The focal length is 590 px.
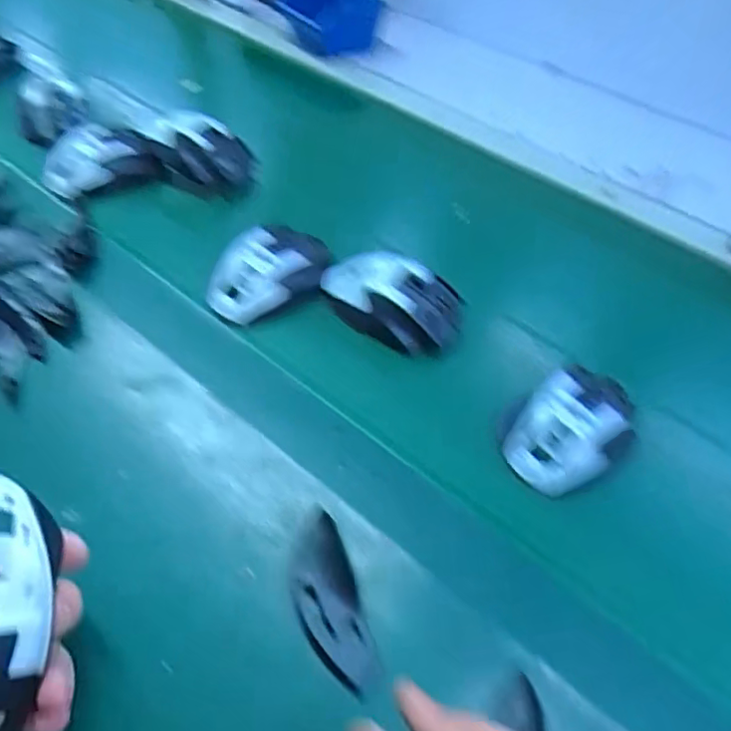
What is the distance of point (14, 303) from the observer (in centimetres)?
45.0

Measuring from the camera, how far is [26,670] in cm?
24.5

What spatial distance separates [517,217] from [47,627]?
0.609 m

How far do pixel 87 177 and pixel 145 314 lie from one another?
180mm

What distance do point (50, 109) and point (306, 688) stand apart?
0.638 metres

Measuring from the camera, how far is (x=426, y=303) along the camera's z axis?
47.5 cm

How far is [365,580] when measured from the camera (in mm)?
347

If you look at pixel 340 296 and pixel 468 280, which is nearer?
pixel 340 296

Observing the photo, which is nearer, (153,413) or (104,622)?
(104,622)

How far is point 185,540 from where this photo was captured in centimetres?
36.0

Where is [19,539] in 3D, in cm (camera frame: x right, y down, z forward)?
(-15.2, 7.6, 25.8)

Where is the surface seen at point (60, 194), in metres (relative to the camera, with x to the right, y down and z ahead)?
(-0.290, -0.162, 0.558)

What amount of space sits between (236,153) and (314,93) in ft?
0.820

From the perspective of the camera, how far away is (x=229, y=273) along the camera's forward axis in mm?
488

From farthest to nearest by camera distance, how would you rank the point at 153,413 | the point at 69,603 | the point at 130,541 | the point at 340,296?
the point at 340,296
the point at 153,413
the point at 130,541
the point at 69,603

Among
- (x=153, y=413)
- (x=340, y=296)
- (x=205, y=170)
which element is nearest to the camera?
(x=153, y=413)

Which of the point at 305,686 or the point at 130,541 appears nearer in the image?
the point at 305,686

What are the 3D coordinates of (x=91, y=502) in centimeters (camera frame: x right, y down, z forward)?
(-17.5, 8.7, 37.6)

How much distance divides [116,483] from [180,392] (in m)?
0.077

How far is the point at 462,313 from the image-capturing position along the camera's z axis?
0.490 meters

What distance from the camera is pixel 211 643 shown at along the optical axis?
323 mm

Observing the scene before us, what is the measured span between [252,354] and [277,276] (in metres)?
0.069

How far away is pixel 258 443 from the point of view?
15.93 inches
